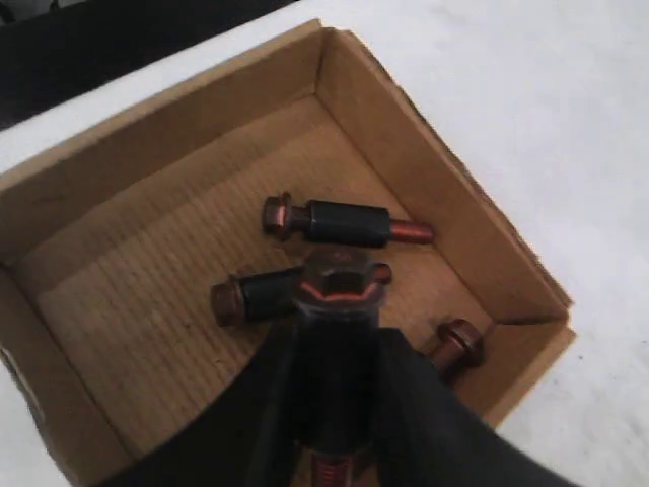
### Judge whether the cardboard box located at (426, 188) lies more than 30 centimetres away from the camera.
no

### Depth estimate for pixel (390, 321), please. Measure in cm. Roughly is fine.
21 centimetres

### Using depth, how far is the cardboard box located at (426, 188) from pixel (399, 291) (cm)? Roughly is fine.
5 centimetres

